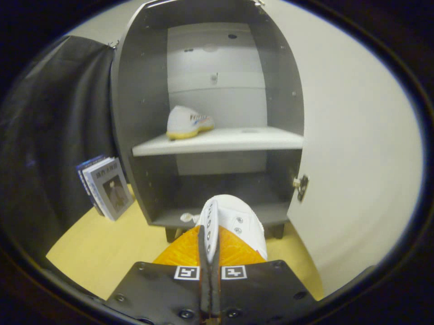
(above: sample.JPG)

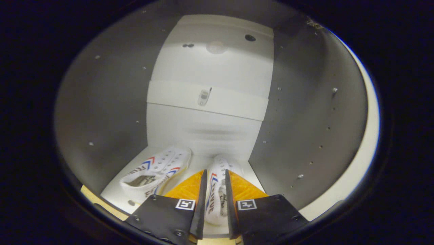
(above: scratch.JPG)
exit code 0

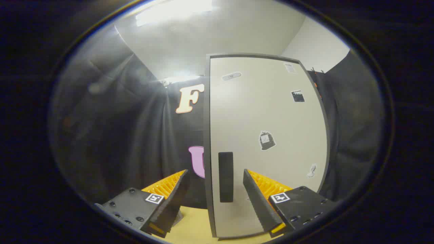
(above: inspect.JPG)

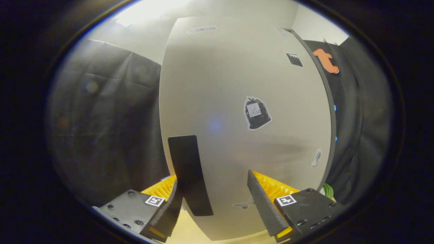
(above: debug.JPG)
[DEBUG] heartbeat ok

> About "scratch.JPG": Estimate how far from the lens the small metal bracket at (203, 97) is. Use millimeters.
294 mm
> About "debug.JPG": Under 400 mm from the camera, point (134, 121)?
No
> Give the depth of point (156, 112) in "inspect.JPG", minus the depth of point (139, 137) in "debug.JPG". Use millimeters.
203 mm
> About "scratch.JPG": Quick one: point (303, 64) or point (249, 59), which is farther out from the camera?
Point (249, 59)
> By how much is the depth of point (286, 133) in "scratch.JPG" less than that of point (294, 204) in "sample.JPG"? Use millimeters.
90 mm
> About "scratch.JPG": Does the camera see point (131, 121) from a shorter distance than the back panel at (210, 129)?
Yes
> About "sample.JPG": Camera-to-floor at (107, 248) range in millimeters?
306 mm
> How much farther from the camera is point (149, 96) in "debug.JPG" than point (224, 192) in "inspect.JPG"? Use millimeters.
531 mm
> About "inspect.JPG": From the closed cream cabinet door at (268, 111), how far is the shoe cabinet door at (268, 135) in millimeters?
65 mm
